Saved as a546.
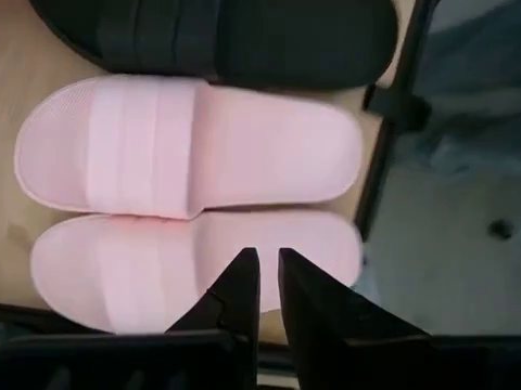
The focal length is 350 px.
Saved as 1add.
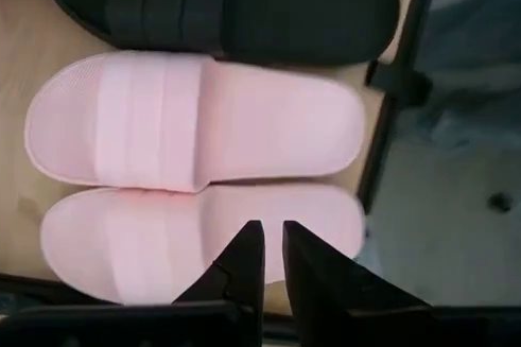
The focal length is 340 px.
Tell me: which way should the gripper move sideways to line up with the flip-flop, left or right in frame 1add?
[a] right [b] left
b
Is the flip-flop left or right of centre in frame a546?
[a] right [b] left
b
